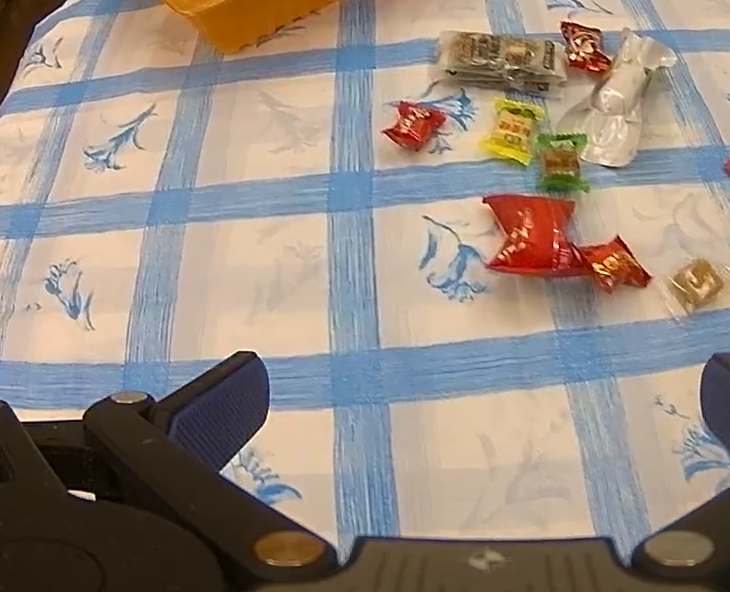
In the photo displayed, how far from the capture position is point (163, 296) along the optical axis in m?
0.36

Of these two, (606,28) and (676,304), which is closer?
(676,304)

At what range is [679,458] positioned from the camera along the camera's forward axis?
28.1cm

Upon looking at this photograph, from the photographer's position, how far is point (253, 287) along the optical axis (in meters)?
0.36

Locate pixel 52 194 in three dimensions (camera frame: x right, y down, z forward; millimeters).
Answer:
(-216, -61, 416)

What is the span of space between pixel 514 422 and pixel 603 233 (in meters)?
0.12

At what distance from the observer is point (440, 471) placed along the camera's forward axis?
11.71 inches

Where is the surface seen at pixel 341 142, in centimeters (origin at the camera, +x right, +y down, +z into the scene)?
(-1.6, -9.4, 40.7)

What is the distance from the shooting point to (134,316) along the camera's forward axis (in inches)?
14.17

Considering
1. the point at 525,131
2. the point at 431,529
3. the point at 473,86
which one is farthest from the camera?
the point at 473,86

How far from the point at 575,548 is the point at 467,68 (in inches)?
15.10

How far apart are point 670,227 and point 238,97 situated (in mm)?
295

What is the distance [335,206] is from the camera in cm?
38.2

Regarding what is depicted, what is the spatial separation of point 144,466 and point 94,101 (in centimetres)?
44.5

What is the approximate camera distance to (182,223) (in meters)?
0.39

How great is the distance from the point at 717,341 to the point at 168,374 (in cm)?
28.4

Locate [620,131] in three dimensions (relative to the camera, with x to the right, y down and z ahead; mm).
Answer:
(153, -98, 370)

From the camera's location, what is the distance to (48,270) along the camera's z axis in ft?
1.26

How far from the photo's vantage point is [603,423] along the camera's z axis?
29.7 cm

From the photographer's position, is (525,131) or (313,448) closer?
(313,448)

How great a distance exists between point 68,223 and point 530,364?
0.970 feet

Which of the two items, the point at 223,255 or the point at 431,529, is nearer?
the point at 431,529

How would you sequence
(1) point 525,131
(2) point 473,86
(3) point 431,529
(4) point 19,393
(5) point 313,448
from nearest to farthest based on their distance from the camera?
(3) point 431,529 < (5) point 313,448 < (4) point 19,393 < (1) point 525,131 < (2) point 473,86
